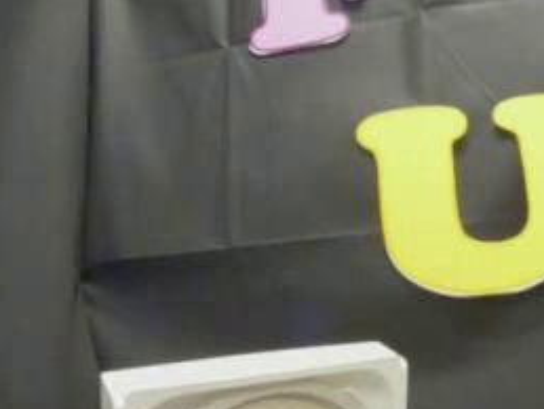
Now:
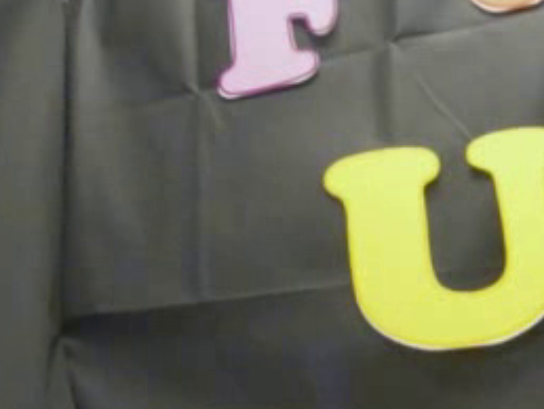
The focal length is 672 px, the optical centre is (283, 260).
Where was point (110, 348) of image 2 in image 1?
[132, 294]
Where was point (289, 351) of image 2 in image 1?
[317, 295]
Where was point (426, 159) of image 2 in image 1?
[455, 118]
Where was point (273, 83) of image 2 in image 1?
[304, 42]
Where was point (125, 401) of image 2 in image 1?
[147, 346]
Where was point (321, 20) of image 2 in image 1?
out of view
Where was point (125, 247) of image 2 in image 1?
[152, 194]
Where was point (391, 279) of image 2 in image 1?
[419, 228]
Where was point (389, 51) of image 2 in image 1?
[418, 18]
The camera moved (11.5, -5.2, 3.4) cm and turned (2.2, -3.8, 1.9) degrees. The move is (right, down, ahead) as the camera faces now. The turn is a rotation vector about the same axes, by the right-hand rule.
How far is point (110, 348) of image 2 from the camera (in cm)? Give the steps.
In image 1: (132, 294)
Lens distortion: too large to triangulate
Depth by eye ~ 110.8 cm
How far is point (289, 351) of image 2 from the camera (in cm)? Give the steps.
In image 1: (317, 295)
Lens distortion: too large to triangulate
Depth by eye ~ 98.0 cm
